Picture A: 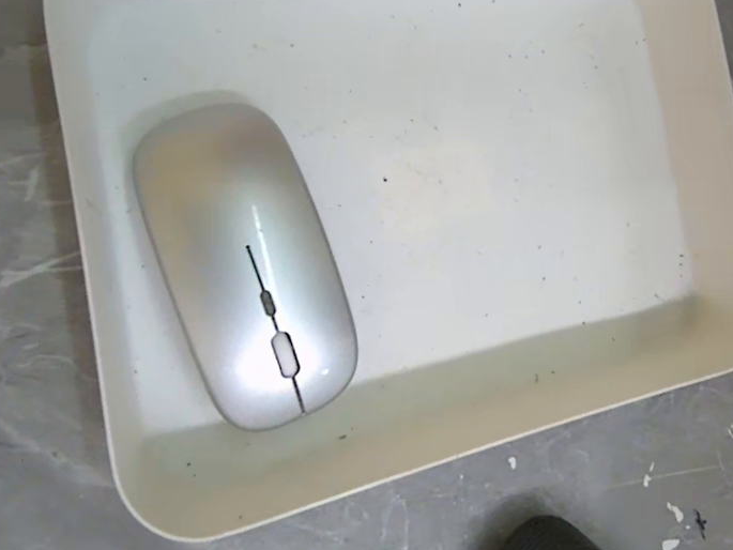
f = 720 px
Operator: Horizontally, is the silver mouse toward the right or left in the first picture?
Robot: Left
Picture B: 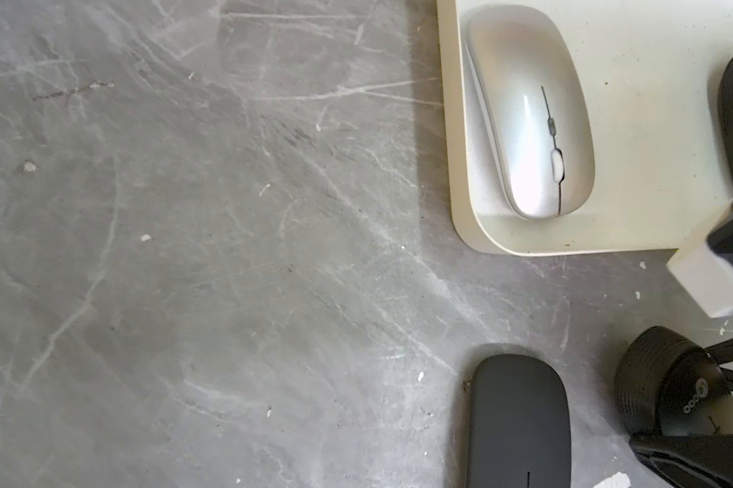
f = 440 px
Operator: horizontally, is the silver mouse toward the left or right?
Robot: Right
